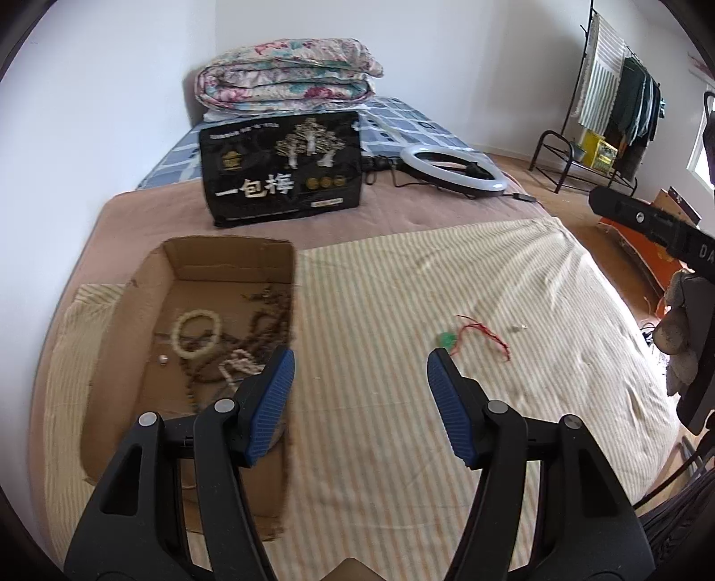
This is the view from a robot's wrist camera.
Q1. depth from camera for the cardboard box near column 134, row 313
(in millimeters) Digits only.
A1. 207

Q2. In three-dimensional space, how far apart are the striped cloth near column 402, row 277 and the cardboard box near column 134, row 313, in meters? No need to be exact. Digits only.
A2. 0.31

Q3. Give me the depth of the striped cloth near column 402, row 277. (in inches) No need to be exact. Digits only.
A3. 13

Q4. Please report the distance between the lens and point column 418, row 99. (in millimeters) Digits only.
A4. 1410

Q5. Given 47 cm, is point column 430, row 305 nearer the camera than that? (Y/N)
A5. Y

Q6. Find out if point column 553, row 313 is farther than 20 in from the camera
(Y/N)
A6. N

